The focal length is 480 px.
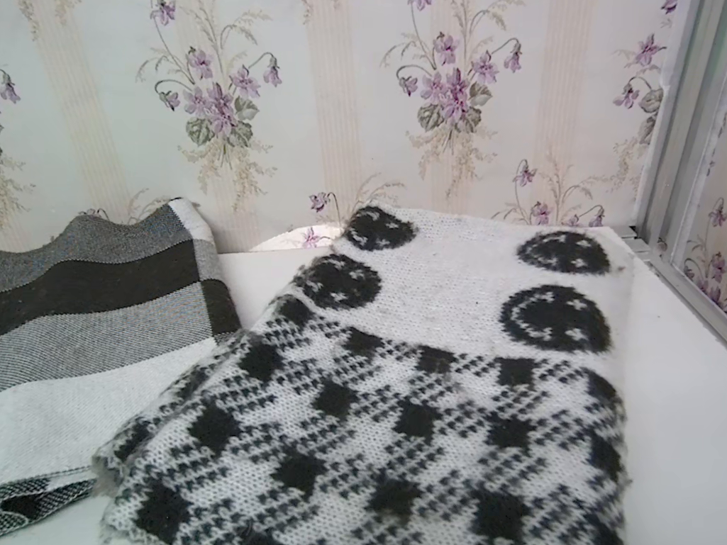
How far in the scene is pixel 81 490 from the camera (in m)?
0.246

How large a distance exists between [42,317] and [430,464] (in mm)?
296

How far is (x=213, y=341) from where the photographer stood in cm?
31.3

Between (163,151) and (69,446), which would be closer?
(69,446)

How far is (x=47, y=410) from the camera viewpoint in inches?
10.52

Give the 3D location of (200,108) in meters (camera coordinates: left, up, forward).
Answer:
(0.156, 0.145, 0.484)

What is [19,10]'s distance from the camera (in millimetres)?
442

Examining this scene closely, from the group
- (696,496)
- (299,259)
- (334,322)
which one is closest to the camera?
(696,496)

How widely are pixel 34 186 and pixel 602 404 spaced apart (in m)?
0.548

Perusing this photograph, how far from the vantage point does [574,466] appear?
204 mm

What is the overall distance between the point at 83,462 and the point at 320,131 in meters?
0.352

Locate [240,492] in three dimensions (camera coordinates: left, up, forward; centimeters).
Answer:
(5.5, -9.4, 21.2)

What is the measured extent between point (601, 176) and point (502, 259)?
0.745 feet

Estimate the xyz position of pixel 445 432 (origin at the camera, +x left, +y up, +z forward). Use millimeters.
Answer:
(-41, -74, 227)

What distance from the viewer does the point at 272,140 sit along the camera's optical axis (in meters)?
0.497

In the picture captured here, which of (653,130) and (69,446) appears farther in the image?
(653,130)

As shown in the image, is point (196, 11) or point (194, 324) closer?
point (194, 324)

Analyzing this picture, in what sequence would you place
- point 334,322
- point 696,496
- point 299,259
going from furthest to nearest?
point 299,259 > point 334,322 > point 696,496

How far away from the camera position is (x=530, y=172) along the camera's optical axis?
512mm

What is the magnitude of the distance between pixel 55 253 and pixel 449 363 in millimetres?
358

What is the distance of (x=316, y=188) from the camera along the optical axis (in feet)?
1.689

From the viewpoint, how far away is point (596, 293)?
32.4 centimetres

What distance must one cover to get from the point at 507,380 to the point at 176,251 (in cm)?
29.6
